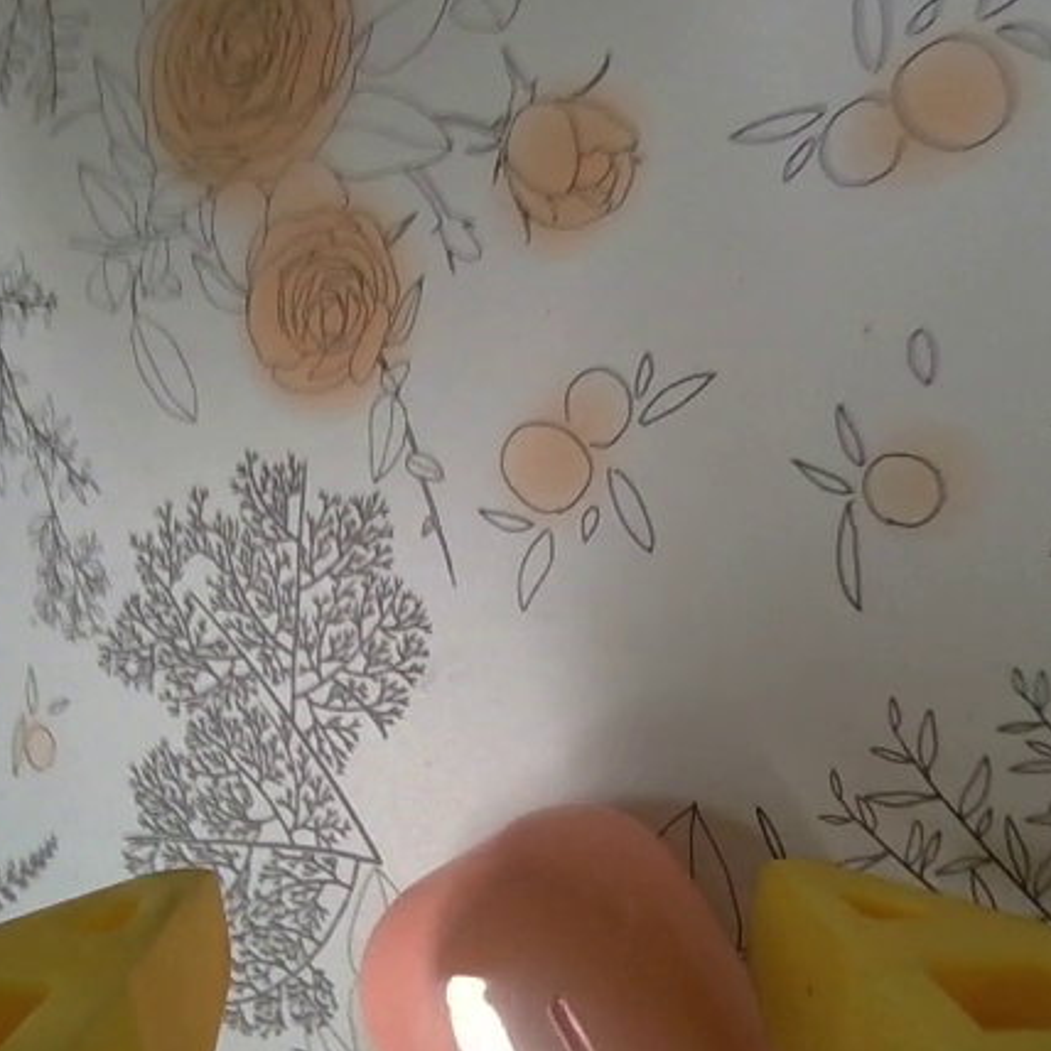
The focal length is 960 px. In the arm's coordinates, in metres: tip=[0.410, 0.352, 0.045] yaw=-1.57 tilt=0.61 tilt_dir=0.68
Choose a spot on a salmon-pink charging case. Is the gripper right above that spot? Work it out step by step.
Salmon-pink charging case: pixel (570, 988)
Where the gripper would land: (528, 878)
Error right in the picture ~ 0.005 m
Error up in the picture ~ -0.010 m
Picture right, in the arm's axes = (cos(yaw), sin(yaw)) = (cos(-1.57), sin(-1.57)) = (0.001, -1.000)
Picture up, in the arm's axes = (-sin(yaw), cos(yaw)) = (1.000, 0.001)
Move = error right * picture right + error up * picture up = 0.005 * (0.001, -1.000) + (-0.010) * (1.000, 0.001) = (-0.010, -0.005) m
New position = tip + move = (0.410, 0.352) + (-0.010, -0.005) = (0.400, 0.347) m
Distance to move = sqrt((-0.010)**2 + (-0.005)**2) = 0.011 m
Lined up (within 0.02 m)? 0.011 < 0.02, so yes
